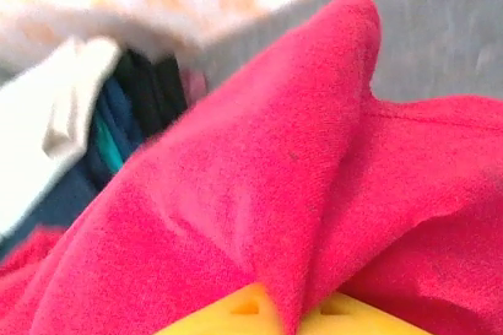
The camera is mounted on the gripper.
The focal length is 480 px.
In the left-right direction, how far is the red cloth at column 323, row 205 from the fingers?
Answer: 0.005 m right
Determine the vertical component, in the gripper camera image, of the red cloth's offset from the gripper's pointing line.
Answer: 0.021 m up
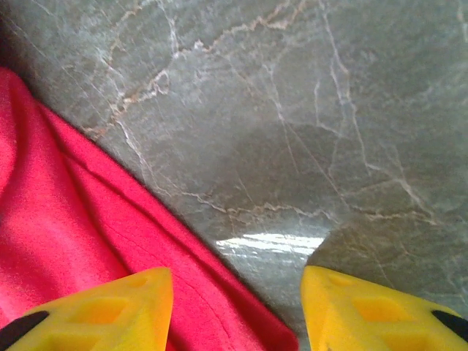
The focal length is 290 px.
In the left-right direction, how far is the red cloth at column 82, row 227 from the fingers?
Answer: 0.061 m left
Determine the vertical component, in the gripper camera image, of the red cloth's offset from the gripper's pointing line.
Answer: 0.005 m up
